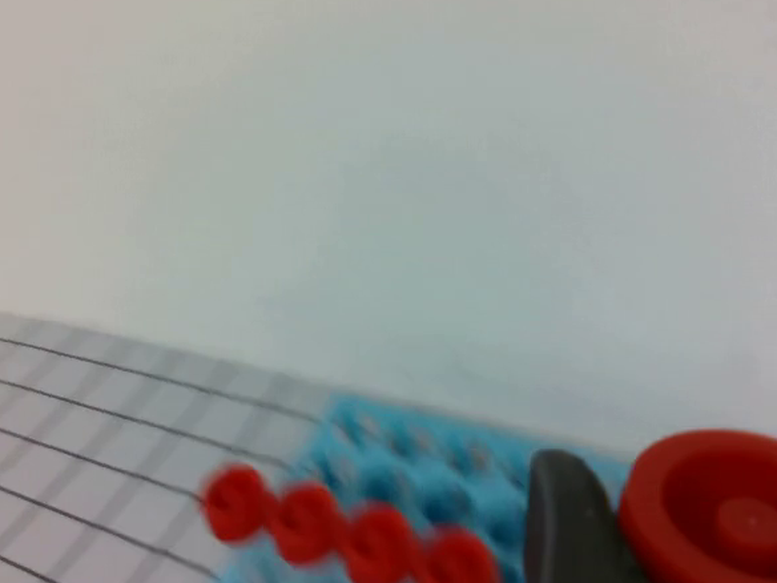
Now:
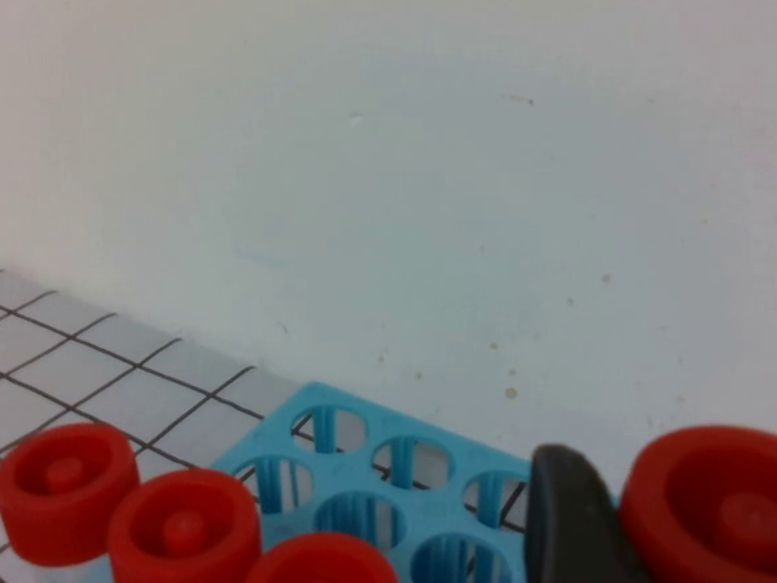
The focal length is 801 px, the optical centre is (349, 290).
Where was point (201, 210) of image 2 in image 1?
[246, 289]
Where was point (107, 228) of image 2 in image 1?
[177, 303]
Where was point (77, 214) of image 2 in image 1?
[154, 296]
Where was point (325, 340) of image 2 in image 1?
[345, 363]
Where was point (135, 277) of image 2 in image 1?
[202, 333]
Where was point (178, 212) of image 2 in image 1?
[229, 291]
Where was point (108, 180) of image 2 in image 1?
[175, 273]
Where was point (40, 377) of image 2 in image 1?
[151, 414]
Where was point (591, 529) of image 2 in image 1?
on the gripper
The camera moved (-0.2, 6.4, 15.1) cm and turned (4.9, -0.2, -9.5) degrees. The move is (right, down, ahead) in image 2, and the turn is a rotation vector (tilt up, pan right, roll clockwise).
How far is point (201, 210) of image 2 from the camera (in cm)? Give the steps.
Match in image 1: (246, 289)
Lens distortion: small
Corrected for the turn = (246, 289) rotated by (-4.9, 0.2, 9.5) degrees = (244, 341)
Disparity in y = 341 − 210 = 131 px
Pixels from centre = 341 − 290 = 51 px
Depth = (focal length × move down − pixels from centre × move ahead) ÷ disparity = (801 × 6.4 − 51 × 15.1) ÷ 131 = (5126.4 − 770.1) ÷ 131 = 4356.3 ÷ 131 = 33.3 cm
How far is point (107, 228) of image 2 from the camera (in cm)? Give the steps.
Match in image 1: (177, 303)
Lens distortion: small
Corrected for the turn = (177, 303) rotated by (-4.9, 0.2, 9.5) degrees = (174, 343)
Disparity in y = 343 − 228 = 115 px
Pixels from centre = 343 − 290 = 53 px
Depth = (focal length × move down − pixels from centre × move ahead) ÷ disparity = (801 × 6.4 − 53 × 15.1) ÷ 115 = (5126.4 − 800.3) ÷ 115 = 4326.1 ÷ 115 = 37.6 cm
